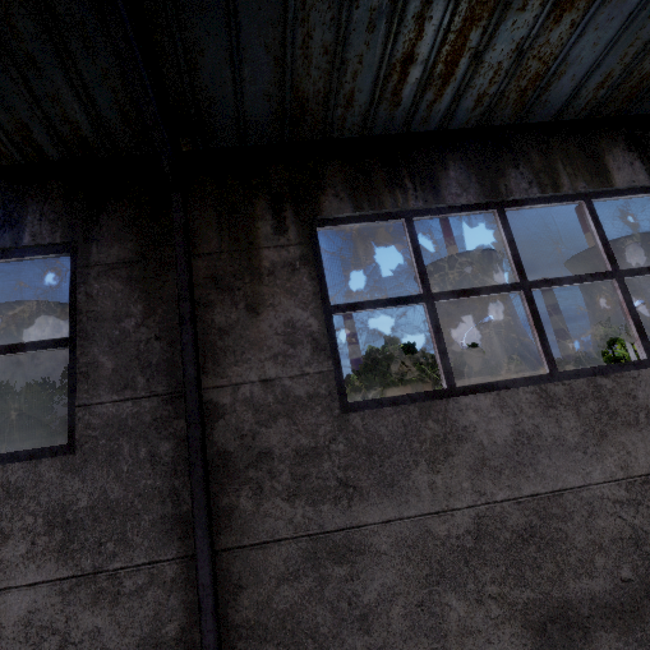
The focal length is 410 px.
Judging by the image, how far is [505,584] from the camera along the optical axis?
3.72 metres

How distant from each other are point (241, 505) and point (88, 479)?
1.35 meters

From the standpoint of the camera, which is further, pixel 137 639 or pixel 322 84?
pixel 322 84

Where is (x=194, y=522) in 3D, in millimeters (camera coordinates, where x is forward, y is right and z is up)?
(3265, -1060, -1584)

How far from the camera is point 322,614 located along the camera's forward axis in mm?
3454

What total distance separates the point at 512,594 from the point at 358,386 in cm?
2098

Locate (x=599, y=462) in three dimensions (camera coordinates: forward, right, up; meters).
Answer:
(4.13, 2.56, -1.29)

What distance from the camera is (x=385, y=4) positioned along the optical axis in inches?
136

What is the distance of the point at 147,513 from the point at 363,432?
2.02 meters

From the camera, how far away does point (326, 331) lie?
13.5ft

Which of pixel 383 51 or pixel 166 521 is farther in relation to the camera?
pixel 383 51

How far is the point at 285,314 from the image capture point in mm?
4084

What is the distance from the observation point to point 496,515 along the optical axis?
3.86 meters

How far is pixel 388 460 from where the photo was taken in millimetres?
3857

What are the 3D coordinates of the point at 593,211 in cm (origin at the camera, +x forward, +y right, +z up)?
(500, 310, 134)

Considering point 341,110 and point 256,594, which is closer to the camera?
point 256,594

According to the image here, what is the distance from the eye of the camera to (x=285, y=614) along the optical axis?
11.2 ft

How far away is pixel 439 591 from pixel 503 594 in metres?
0.55

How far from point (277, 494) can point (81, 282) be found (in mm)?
2787

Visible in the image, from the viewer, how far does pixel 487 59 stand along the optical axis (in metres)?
4.18

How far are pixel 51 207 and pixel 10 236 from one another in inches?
19.5
